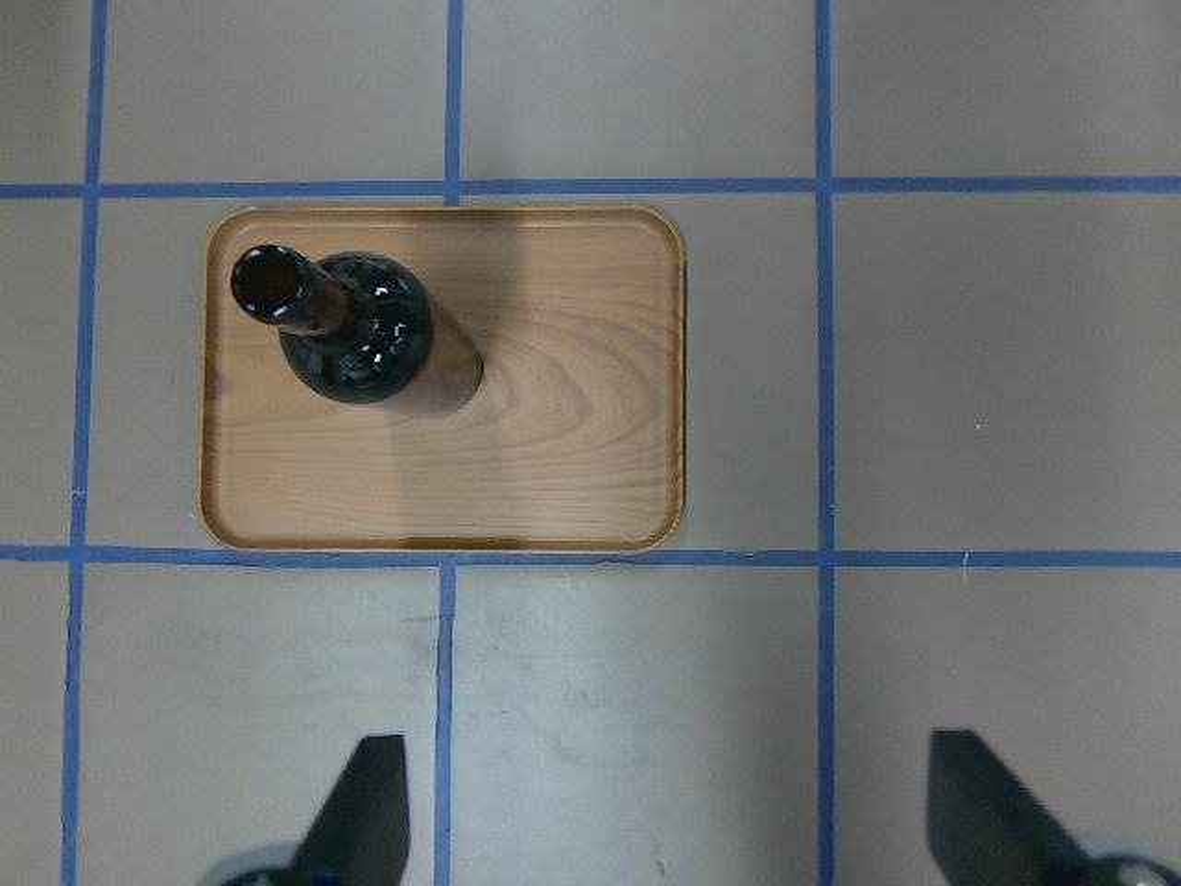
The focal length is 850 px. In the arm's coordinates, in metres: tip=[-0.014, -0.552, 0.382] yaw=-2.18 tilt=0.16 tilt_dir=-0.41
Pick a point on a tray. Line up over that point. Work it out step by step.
Tray: pixel (563, 453)
Spot straight below the gripper: (635, 565)
Offset right in the picture ≈ -0.045 m
Offset up in the picture ≈ 0.072 m
Picture right, in the arm's axes = (cos(yaw), sin(yaw)) = (cos(-2.18), sin(-2.18)) = (-0.572, -0.820)
Picture up, in the arm's axes = (-sin(yaw), cos(yaw)) = (0.820, -0.572)
Move = offset right × picture right + offset up × picture up = -0.045 × (-0.572, -0.820) + 0.072 × (0.820, -0.572) = (0.085, -0.004) m
Goal = tip + move = (-0.014, -0.552) + (0.085, -0.004) = (0.071, -0.556) m
Distance to move = √(0.085² + (-0.004)²) = 0.085 m
Lined up before the move (within 0.02 m)? 0.085 ≥ 0.02, so no
